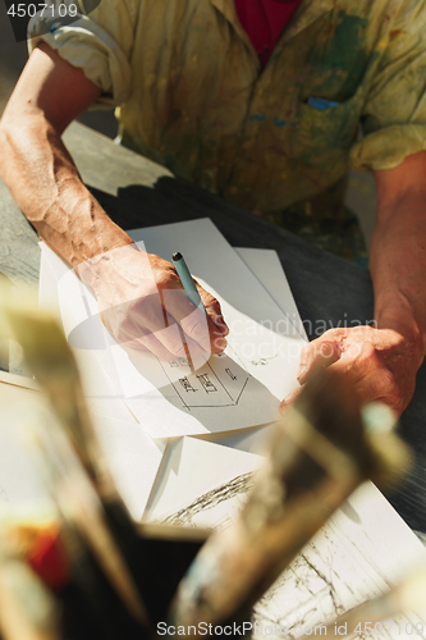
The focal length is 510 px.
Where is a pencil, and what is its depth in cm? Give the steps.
Location: (187, 280)
Edges: (175, 252), (206, 312)
Size in the image = sqrt((206 - 175)**2 + (312 - 252)**2) = 68 px
Physical size ~ 5.0 cm
Depth = focal length * physical size / size in the image = 510 * 5.0 / 68 = 37.5 cm
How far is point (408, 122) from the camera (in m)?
0.560
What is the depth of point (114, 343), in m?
0.397
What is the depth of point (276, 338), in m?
0.425
